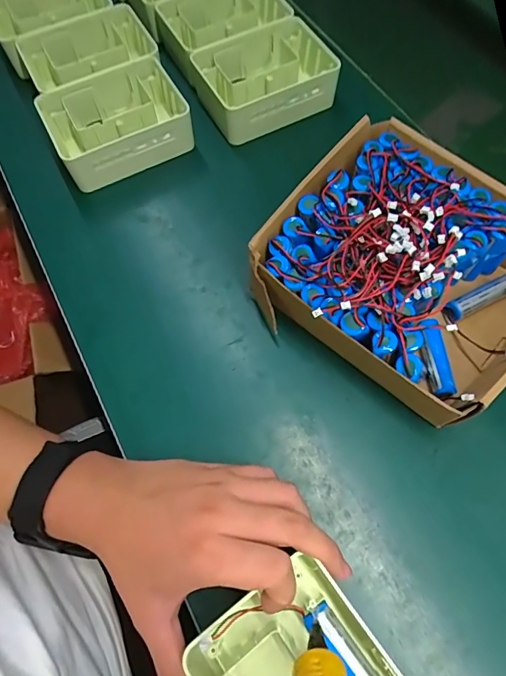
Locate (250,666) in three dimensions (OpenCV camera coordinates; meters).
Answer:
(-0.002, 0.224, 0.298)

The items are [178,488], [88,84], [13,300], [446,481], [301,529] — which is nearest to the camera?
[301,529]

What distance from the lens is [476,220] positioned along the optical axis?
0.355 metres

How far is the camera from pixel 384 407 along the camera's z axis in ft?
1.218

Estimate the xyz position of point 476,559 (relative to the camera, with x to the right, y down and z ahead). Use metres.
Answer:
(0.165, 0.163, 0.322)

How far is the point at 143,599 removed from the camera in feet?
0.921

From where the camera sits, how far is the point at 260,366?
0.391 m

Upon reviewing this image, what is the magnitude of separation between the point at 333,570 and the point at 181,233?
33.2 cm

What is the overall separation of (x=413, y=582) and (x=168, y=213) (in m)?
0.402

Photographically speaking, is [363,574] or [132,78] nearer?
[363,574]

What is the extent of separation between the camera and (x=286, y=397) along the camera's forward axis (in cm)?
37.7

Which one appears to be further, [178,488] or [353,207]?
[353,207]

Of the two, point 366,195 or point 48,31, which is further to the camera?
point 48,31

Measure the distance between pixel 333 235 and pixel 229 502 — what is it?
0.716 feet

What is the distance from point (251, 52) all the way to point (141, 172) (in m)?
0.192

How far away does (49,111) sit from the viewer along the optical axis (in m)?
0.468

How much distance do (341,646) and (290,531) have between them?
0.280 ft

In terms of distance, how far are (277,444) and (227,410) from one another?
0.169ft

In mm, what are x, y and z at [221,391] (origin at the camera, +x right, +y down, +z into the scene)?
(-27, 46, 378)

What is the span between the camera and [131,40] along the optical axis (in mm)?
564

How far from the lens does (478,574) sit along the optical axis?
1.042ft

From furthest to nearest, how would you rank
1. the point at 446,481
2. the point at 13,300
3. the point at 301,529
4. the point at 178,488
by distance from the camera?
the point at 13,300 → the point at 446,481 → the point at 178,488 → the point at 301,529

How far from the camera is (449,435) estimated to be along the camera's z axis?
1.174 ft
